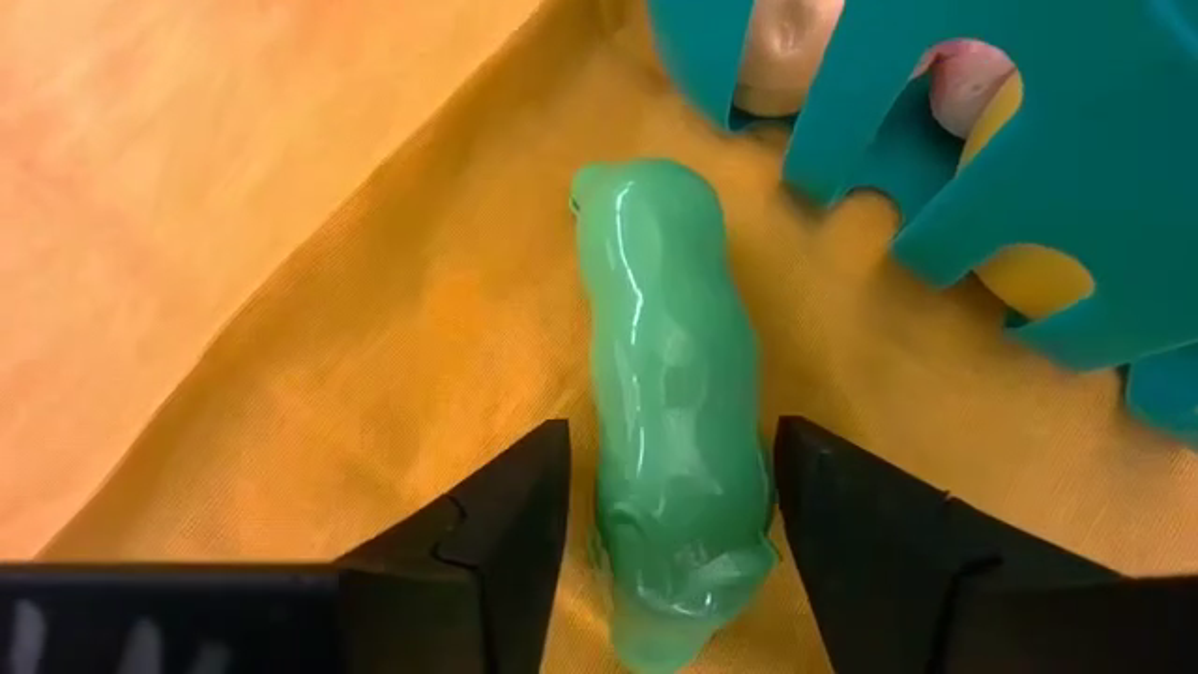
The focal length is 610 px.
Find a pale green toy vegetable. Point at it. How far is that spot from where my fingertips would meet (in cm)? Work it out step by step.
Where the fingertips would meet: at (660, 450), depth ≈ 11.0 cm
Pale green toy vegetable: at (684, 497), depth ≈ 9.0 cm
Ahead = object depth − fingertip depth = 9.0 − 11.0 = -2.0 cm
Right of the fingertips ≈ 0.2 cm
Down from the fingertips ≈ 0.3 cm
Straight-line distance = √(ahead² + right² + down²) = √((-2.0)² + 0.2² + 0.3²) = 2.0 cm
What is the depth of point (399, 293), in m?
0.13
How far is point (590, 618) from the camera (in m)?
0.11
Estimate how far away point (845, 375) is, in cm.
12.0
